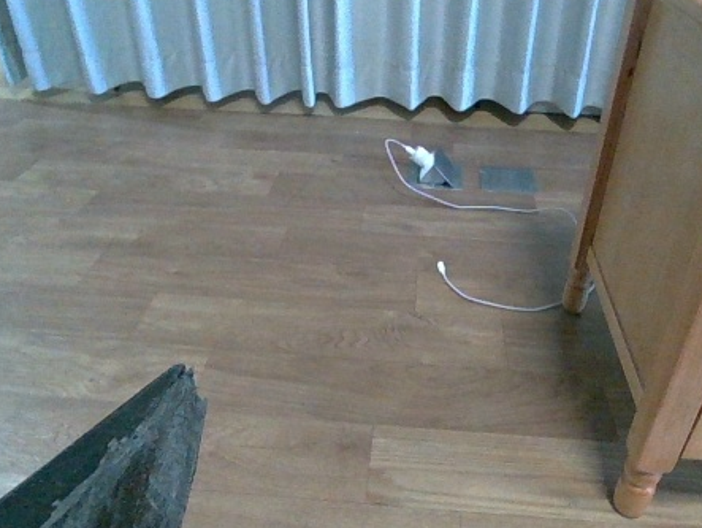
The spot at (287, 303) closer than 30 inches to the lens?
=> No.
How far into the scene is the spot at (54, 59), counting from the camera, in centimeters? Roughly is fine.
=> 167 centimeters.
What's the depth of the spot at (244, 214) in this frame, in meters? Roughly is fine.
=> 1.23 meters.
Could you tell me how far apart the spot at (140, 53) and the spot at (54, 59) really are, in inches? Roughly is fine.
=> 10 inches.
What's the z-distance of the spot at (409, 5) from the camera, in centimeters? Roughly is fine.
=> 148 centimeters.
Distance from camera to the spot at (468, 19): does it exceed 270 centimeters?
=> No.
